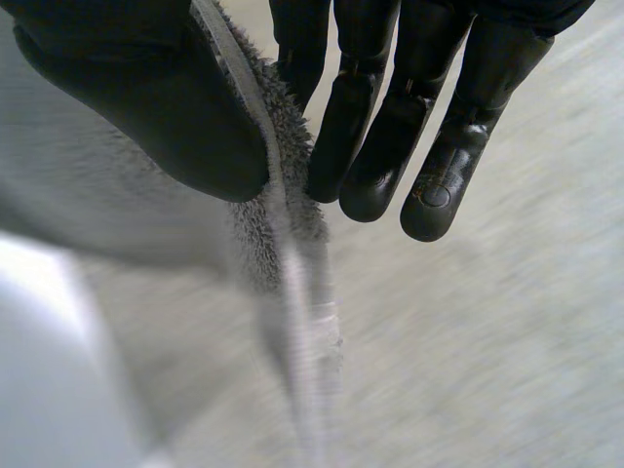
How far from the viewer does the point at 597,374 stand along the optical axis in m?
0.568

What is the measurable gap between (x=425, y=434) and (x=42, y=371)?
52.6 cm

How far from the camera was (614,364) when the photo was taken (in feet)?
1.869

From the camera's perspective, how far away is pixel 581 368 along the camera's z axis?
571mm

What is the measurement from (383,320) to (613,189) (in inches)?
16.92

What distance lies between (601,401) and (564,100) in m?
0.478

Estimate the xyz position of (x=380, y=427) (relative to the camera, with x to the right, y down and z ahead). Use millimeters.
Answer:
(107, 293, 568)

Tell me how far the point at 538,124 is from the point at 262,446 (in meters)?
0.679

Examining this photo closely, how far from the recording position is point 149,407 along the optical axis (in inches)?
23.13

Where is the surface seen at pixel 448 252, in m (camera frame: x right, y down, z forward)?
(0.221, 0.034, 0.608)

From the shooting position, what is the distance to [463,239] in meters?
0.610

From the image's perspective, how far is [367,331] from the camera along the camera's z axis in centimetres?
59.3

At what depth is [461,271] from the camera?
60.2 cm

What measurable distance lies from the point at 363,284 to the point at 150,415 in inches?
15.16

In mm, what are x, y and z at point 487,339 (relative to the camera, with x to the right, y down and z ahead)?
(274, 167, 583)

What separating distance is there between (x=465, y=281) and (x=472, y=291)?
18mm

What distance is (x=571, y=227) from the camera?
60.7 cm

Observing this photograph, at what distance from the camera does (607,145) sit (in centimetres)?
62.7
